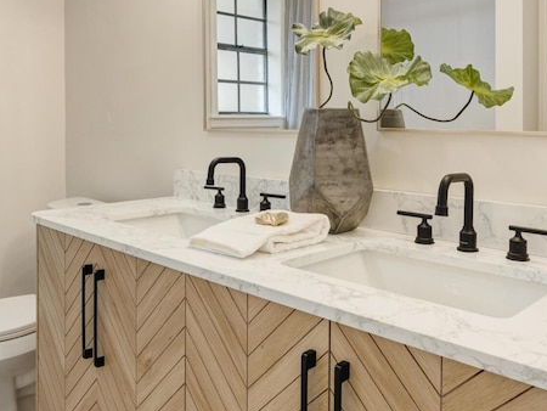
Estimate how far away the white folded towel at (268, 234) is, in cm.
125.3
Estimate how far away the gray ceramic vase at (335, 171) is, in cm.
140.5
